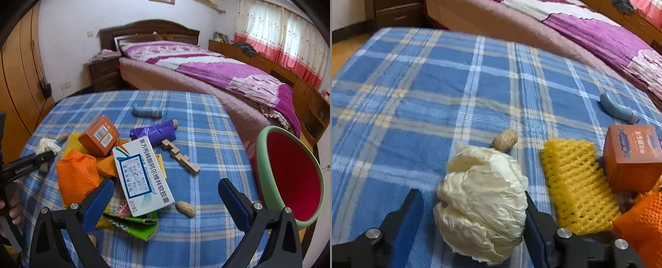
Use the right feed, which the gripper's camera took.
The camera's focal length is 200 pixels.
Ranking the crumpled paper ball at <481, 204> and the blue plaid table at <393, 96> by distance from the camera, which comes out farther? the blue plaid table
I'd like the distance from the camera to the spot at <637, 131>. 14.7 cm
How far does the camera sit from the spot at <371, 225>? 9.6 cm
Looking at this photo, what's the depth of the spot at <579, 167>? 15.1 cm
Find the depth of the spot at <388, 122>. 14.8 cm
